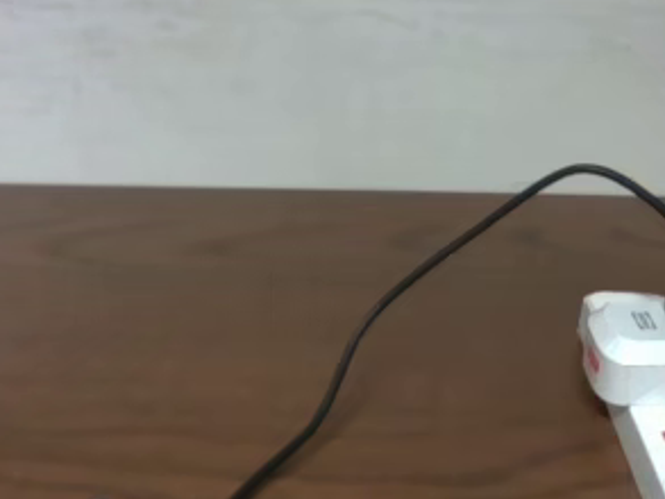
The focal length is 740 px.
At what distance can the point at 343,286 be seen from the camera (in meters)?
0.49

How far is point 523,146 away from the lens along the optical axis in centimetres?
59.9

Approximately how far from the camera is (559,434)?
347 mm

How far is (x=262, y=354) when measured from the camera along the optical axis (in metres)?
0.42

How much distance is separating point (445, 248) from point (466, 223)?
2.82 inches

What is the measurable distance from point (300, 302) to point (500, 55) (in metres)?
0.26

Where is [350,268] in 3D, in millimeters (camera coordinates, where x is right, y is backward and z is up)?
(14, -510, -13)

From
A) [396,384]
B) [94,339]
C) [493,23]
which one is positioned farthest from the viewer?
[493,23]

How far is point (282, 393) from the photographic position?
392 millimetres

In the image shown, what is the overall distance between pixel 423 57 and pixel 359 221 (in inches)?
5.34

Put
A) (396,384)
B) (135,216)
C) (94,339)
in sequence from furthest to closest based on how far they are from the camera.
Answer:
(135,216)
(94,339)
(396,384)

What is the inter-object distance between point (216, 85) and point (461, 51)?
0.624 feet

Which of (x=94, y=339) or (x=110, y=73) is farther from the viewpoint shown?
(x=110, y=73)

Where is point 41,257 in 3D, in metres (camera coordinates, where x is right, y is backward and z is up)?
(-0.191, -0.542, -0.007)

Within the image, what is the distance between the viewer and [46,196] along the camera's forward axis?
0.64 m

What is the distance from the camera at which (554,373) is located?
391 mm

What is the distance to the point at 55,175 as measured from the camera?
0.65 metres

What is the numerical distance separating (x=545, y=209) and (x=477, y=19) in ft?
0.51

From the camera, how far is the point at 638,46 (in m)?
0.55

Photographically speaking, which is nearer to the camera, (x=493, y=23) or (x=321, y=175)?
(x=493, y=23)

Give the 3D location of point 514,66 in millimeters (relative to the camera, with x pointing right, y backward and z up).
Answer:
(143, -572, 144)

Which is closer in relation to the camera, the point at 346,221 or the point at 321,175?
the point at 346,221

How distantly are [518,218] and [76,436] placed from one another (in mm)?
350
